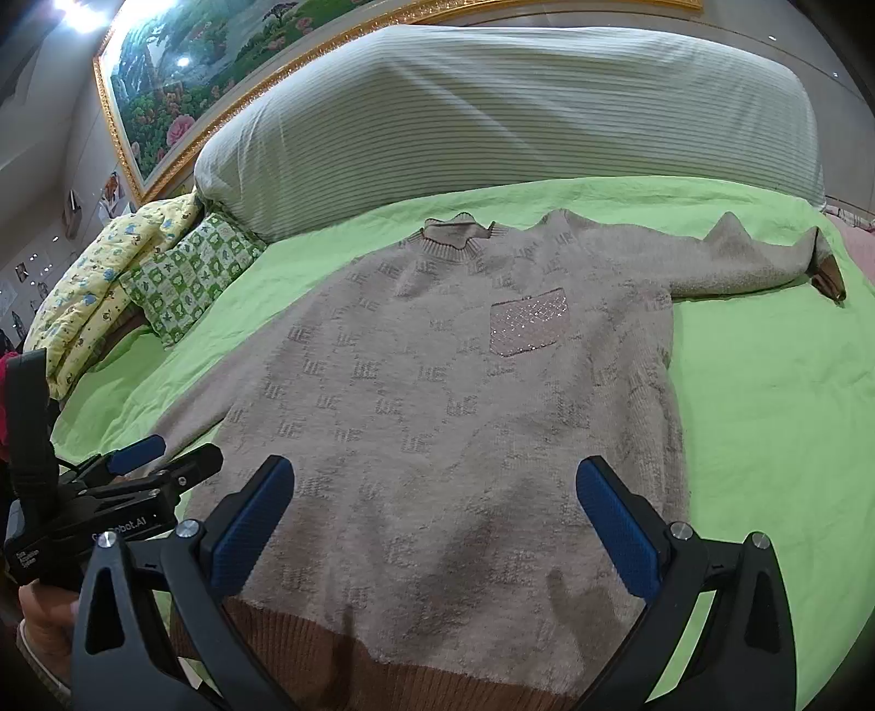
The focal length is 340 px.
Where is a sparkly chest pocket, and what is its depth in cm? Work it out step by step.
Location: (528, 320)
Opposite edges: (490, 333), (569, 313)
Size in the image = sqrt((569 - 490)**2 + (333 - 313)**2) = 81 px
Actual size ~ 7.7 cm
Depth = focal length * actual size / size in the image = 340 * 7.7 / 81 = 32.3 cm
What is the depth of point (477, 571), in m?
0.142
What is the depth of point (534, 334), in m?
0.292
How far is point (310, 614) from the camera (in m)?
0.143
